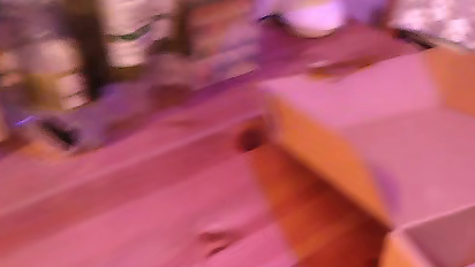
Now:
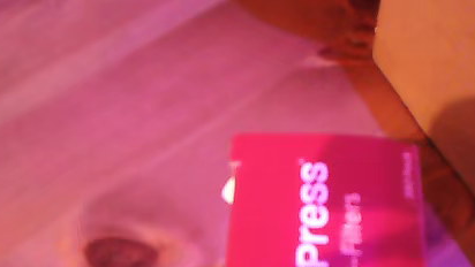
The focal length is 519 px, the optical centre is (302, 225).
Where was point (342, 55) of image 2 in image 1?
out of view
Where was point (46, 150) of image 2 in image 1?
out of view
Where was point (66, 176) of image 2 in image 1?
out of view
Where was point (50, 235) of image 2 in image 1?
out of view
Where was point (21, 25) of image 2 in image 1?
out of view
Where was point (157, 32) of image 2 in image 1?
out of view
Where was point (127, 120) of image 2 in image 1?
out of view
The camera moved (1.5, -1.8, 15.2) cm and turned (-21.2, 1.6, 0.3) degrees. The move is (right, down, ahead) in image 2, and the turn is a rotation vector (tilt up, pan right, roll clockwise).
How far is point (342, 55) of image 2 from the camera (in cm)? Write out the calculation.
Match in image 1: out of view, so can't triangulate
Estimated depth ≈ 20.8 cm
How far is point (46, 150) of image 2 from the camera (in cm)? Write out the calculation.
Match in image 1: out of view, so can't triangulate
Estimated depth ≈ 18.1 cm
